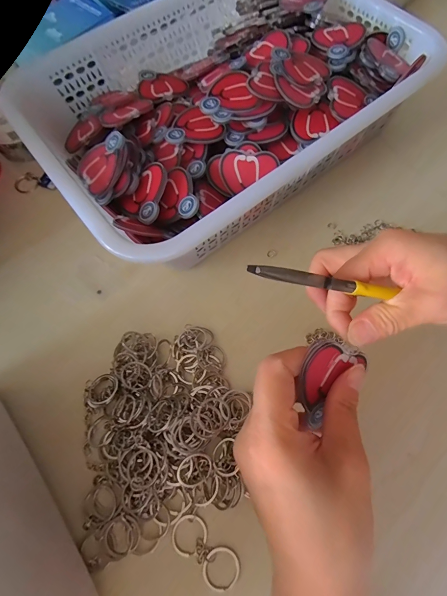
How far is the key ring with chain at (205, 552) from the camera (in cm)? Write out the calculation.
Endpoints: (174, 521), (235, 583)
True span ≈ 6.0 cm
Apparent span = √((235 - 174)² + (583 - 521)²) = 87 px
Focal length ≈ 310 px
Depth = focal length × true span / apparent span = 310 × 6.0 / 87 = 21.4 cm
